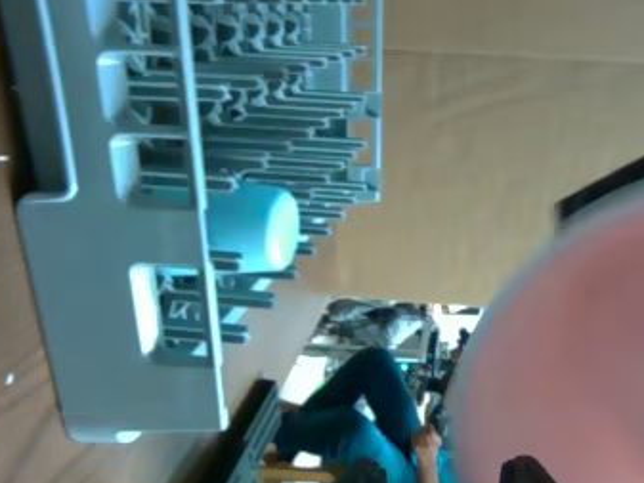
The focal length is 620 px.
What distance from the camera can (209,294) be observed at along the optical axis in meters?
0.356

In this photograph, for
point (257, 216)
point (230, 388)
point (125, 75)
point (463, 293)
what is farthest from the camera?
point (463, 293)

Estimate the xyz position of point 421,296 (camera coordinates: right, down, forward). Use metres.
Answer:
(0.168, 0.093, 1.031)

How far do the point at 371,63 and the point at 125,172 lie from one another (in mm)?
489

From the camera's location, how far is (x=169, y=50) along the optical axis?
31.4cm

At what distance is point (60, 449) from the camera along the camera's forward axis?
40.5 cm

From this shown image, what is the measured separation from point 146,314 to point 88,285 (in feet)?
0.109

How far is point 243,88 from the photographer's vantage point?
1.780 feet

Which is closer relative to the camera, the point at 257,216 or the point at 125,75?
the point at 125,75

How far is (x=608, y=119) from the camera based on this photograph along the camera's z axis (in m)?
0.844

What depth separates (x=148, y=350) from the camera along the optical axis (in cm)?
37.9

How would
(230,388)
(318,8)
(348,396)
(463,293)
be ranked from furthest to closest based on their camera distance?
(348,396), (463,293), (318,8), (230,388)

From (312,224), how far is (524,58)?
1.488 ft

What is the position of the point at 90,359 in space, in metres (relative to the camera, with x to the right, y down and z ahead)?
(-0.131, 0.069, 0.385)

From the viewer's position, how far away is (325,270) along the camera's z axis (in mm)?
981

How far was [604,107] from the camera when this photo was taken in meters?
0.839

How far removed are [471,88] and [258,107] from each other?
0.383 m

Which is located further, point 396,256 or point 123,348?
point 396,256

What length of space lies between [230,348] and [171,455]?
12.9 cm

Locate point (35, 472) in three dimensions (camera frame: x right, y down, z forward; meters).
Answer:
(-0.162, 0.134, 0.386)

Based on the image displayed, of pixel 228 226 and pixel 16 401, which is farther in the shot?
pixel 228 226

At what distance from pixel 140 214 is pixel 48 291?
0.248 feet

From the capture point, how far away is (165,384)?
1.248ft
